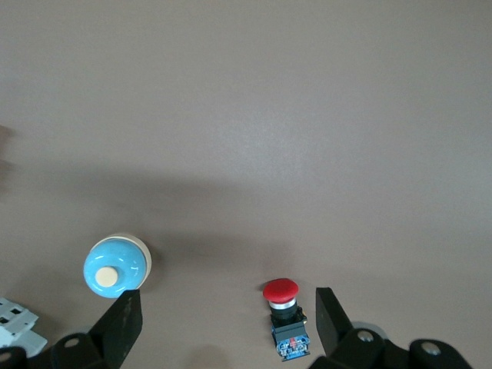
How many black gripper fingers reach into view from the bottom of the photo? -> There are two black gripper fingers.
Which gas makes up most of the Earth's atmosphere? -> Nitrogen
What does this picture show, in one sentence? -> It shows a robot gripper's view of a mostly bare, greyish surface with a few small items near the bottom, including a red push button and a round blue object.
left/right distance from the fingertips to the red mushroom-head push button at pixel <285, 319> -> right: 5.3 centimeters
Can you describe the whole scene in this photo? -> A plain greyish-beige surface fills most of the view, with soft shadows and a faint sheen on it. Along the lower part are a round blue and cream object, a red push button on a dark base, and part of a pale object at the left edge. Two black gripper fingers reach in from the bottom.
After going 30 centimeters forward, am I still short of the red mushroom-head push button at pixel <285, 319>? -> no
